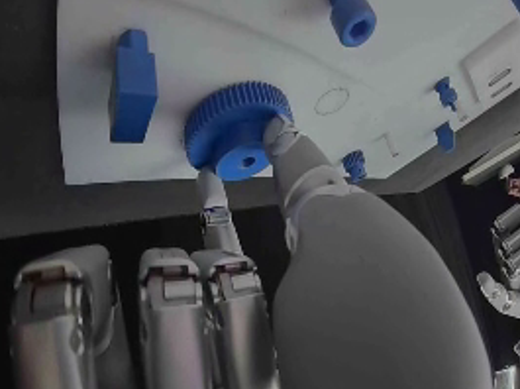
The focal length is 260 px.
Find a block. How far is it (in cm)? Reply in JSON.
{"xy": [132, 81], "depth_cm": 6.5}
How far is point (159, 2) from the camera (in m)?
0.07
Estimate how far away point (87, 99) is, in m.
0.09
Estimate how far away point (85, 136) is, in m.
0.10
